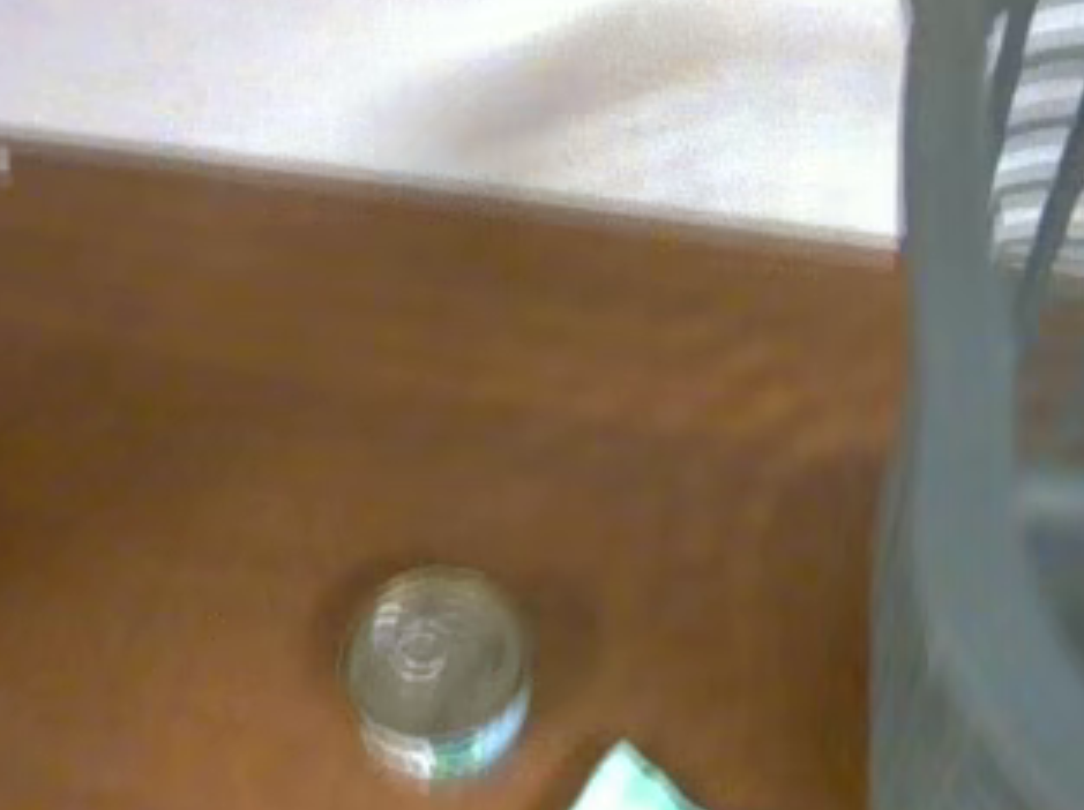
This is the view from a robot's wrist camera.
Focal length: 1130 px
1. What would you say the width of the small tin can seen at (438, 638) is in millimetres?
Approx. 72 mm
